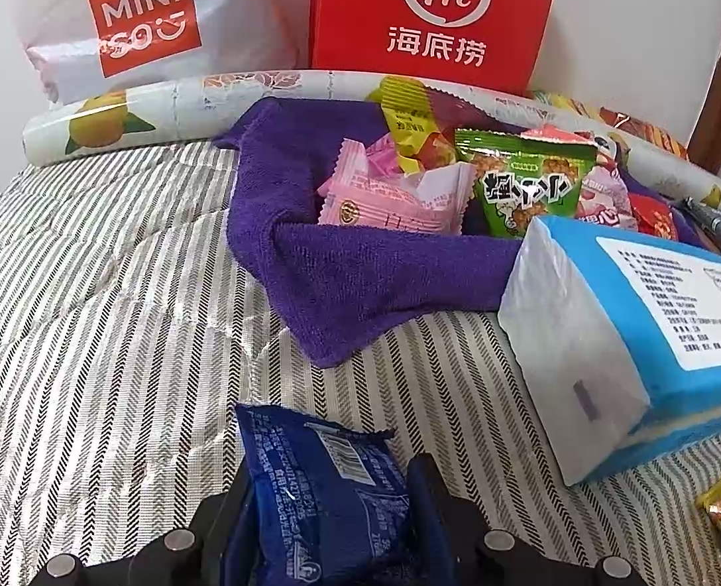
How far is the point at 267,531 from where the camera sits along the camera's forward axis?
80 millimetres

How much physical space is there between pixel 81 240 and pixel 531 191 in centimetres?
25.0

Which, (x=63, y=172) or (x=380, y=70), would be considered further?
(x=380, y=70)

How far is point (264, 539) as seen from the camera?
0.260 feet

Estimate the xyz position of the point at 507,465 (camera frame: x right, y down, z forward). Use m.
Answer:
(0.053, 0.058, 0.127)

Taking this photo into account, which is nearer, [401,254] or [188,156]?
[401,254]

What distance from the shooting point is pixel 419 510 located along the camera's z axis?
0.292ft

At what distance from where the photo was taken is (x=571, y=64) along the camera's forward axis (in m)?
0.459

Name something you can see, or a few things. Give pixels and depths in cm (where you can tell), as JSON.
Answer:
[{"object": "white Miniso bag", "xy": [133, 19]}, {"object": "purple towel", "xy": [359, 270], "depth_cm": 14.9}, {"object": "dark blue snack packet", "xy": [325, 512], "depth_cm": 8.5}]

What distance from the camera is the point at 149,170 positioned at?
270mm

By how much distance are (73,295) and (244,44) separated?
10.17 inches

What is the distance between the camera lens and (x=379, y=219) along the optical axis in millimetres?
167

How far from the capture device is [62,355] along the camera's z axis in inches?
5.47

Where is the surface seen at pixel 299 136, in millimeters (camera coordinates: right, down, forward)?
(-36, -98, 240)

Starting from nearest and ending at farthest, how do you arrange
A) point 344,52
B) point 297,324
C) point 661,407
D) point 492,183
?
point 661,407 < point 297,324 < point 492,183 < point 344,52

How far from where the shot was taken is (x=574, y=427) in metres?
0.121

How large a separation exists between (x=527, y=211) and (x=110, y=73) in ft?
1.109

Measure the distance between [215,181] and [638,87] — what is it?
0.640 metres
